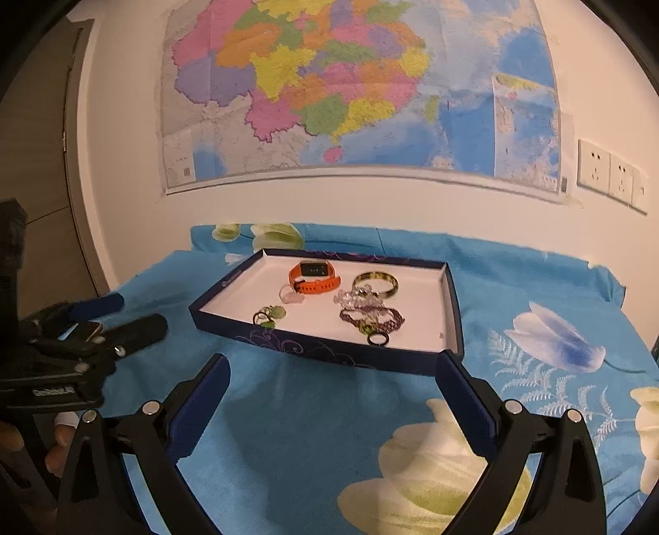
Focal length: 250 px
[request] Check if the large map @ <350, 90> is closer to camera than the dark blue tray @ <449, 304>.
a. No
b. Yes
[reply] a. No
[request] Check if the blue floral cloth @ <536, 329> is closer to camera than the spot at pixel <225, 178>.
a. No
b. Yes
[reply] b. Yes
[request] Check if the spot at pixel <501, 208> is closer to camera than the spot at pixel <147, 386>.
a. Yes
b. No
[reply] b. No
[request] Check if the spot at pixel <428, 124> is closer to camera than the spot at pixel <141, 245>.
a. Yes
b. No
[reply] a. Yes
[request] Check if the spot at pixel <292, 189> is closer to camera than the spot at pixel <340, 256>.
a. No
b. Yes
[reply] a. No
